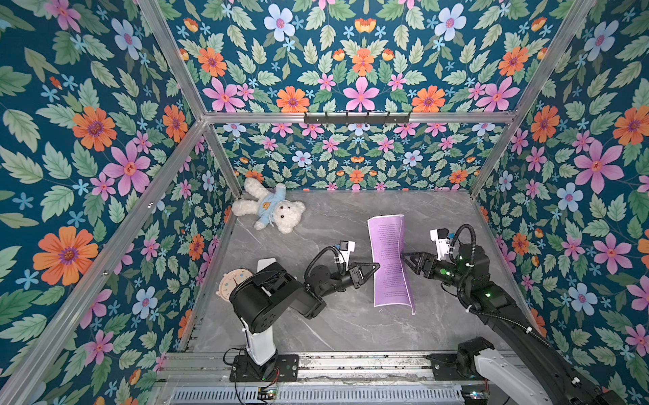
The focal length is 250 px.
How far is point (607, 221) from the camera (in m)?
0.644
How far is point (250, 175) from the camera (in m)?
1.187
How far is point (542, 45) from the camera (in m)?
0.781
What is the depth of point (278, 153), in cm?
109.4
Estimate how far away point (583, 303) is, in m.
0.713
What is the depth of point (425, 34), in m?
0.747
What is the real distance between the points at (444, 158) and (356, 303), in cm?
74.3
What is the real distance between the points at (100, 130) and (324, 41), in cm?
63.7
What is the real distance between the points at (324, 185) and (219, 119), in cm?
52.2
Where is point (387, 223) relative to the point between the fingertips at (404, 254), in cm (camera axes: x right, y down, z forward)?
-4.3, -9.2, 6.0
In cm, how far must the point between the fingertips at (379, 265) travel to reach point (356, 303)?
20.0
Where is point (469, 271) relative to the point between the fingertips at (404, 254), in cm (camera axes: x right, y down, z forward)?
10.5, 1.0, -18.5
